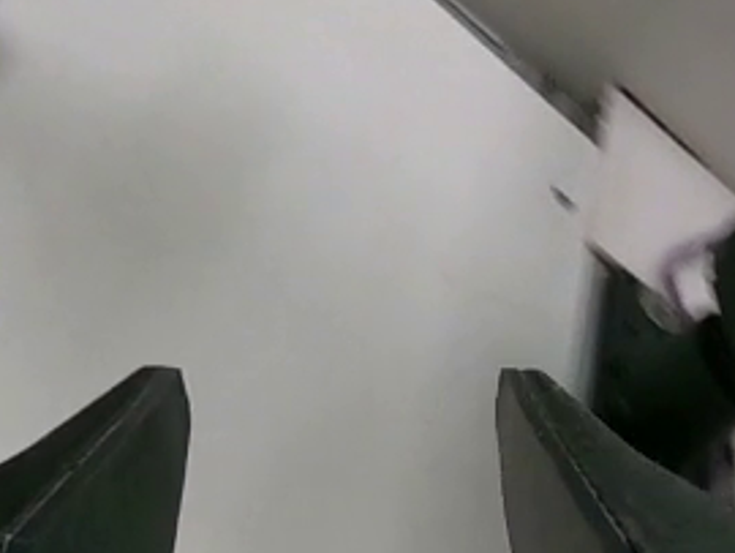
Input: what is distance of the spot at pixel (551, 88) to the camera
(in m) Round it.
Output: 0.75 meters.
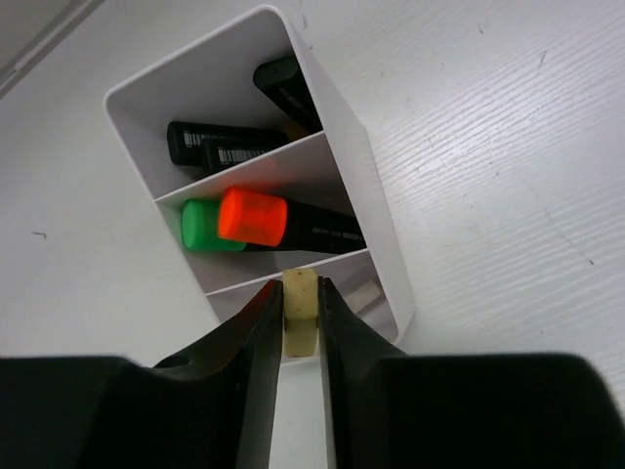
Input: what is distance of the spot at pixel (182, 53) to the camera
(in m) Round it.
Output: 0.16 meters.
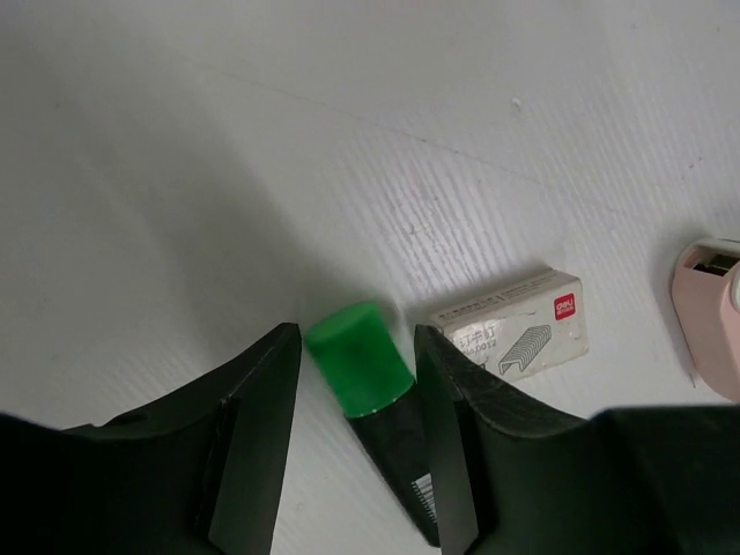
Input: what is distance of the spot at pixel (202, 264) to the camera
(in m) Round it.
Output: 0.14 meters.
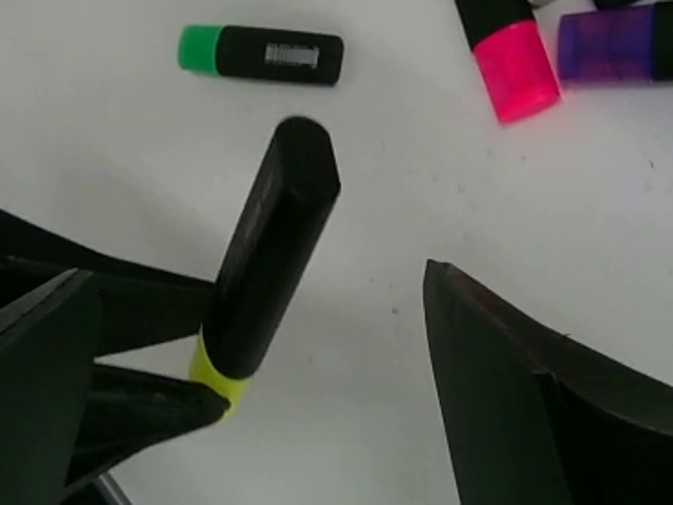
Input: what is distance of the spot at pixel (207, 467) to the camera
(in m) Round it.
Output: 0.41 meters.
